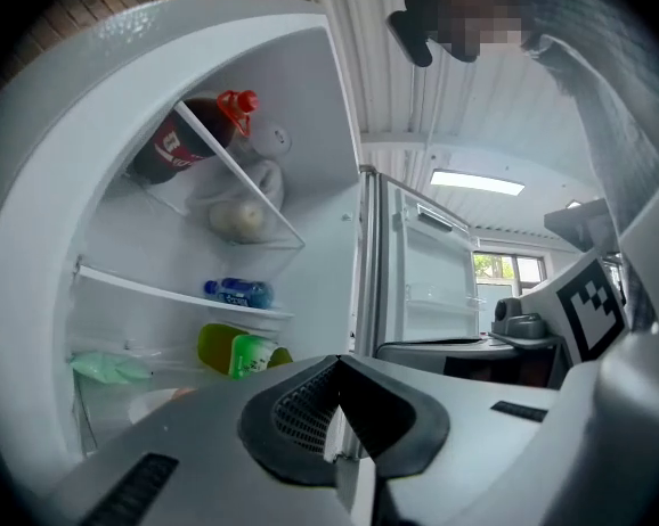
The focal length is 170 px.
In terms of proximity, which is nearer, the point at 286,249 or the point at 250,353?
the point at 250,353

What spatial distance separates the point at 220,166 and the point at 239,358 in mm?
516

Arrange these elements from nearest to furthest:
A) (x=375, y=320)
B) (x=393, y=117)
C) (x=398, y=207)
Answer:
1. (x=375, y=320)
2. (x=398, y=207)
3. (x=393, y=117)

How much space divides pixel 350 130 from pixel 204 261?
51.9 cm

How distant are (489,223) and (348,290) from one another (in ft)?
13.014

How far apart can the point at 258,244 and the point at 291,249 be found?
119 mm

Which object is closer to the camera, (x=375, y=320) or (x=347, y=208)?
(x=375, y=320)

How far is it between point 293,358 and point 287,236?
32.9 centimetres

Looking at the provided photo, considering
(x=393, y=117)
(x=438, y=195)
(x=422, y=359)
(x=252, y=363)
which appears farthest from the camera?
(x=438, y=195)

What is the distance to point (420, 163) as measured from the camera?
73.87 inches

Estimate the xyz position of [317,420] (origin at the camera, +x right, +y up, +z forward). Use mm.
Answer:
(-8, -87, 74)

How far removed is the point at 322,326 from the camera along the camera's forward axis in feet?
1.280

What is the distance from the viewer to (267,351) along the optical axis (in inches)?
11.86

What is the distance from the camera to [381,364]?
84mm

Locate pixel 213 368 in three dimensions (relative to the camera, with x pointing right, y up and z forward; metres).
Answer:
(-0.279, -0.246, 0.328)

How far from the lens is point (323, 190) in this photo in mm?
516

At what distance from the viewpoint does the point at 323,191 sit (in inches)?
20.27

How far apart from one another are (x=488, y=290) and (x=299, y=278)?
4821 millimetres

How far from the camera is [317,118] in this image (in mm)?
321

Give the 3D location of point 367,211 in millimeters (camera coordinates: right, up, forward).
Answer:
(107, 148, 469)

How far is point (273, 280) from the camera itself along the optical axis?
0.459 metres

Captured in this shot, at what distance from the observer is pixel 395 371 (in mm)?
73

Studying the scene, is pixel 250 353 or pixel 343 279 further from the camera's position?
pixel 343 279
